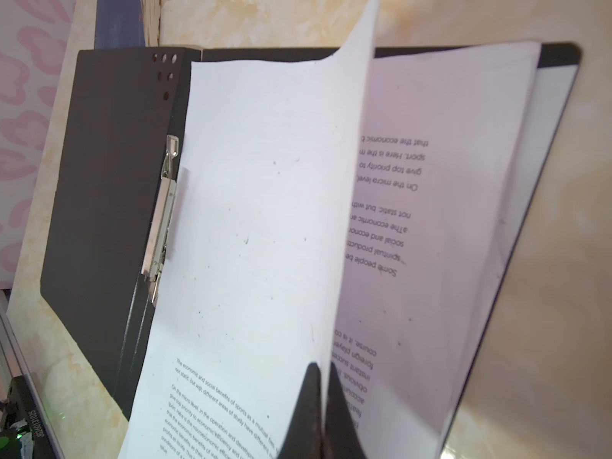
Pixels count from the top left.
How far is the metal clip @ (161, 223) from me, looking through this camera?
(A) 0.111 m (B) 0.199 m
(B) 0.199 m
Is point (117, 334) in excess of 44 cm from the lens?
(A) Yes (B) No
(B) No
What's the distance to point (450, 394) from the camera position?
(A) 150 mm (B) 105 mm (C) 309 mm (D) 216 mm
(B) 105 mm
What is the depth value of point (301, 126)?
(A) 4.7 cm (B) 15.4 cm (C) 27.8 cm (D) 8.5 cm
(B) 15.4 cm
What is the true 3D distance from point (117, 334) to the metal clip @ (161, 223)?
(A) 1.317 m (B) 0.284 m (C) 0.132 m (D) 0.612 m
(C) 0.132 m
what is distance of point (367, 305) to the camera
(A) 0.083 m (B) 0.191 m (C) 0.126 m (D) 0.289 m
(C) 0.126 m
